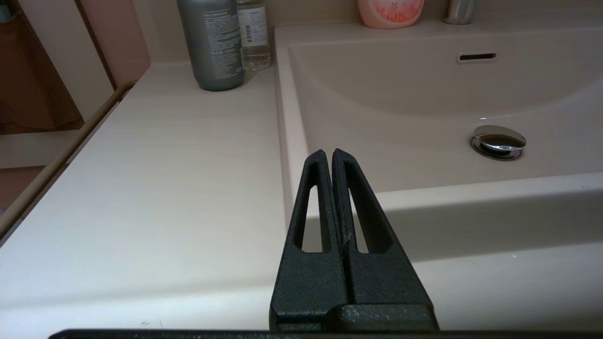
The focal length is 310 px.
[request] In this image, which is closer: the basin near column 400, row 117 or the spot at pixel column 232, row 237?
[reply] The spot at pixel column 232, row 237
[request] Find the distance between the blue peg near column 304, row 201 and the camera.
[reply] Not in the image
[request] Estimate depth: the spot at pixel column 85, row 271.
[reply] Approximately 21.6 cm
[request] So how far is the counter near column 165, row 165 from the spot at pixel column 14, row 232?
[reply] Approximately 12.7 cm
